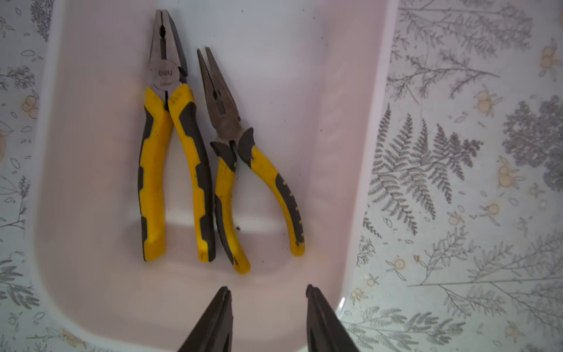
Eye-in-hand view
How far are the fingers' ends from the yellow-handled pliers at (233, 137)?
9.9 centimetres
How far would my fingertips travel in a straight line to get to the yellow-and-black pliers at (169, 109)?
13.6 centimetres
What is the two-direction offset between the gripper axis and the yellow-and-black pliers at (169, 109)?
left 7.8 centimetres, then up 6.8 centimetres
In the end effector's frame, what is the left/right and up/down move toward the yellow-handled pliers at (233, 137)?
left 3.0 centimetres, then up 5.1 centimetres
